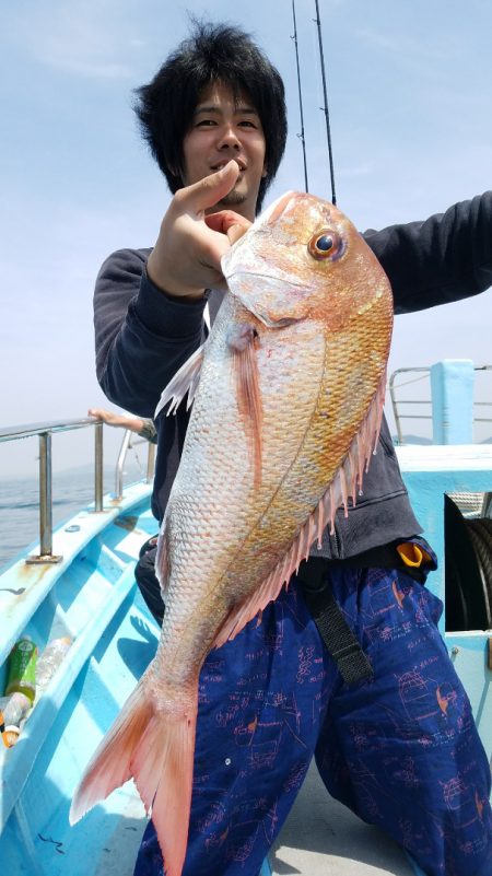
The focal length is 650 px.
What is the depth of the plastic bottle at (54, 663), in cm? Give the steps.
Opposite edges: (70, 638), (35, 698)
Physical size: about 29.1 cm
Size in pixels = sqrt((70 - 35)^2 + (698 - 638)^2) = 69 px
Distance from the camera = focal length * physical size / size in pixels = 650 * 29.1 / 69 = 274.1 cm
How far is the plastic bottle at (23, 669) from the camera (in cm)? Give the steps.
Opposite edges: (23, 637), (19, 693)
Physical size: about 21.0 cm
Size in pixels = sqrt((23 - 19)^2 + (693 - 637)^2) = 56 px
Distance from the camera = focal length * physical size / size in pixels = 650 * 21.0 / 56 = 243.8 cm
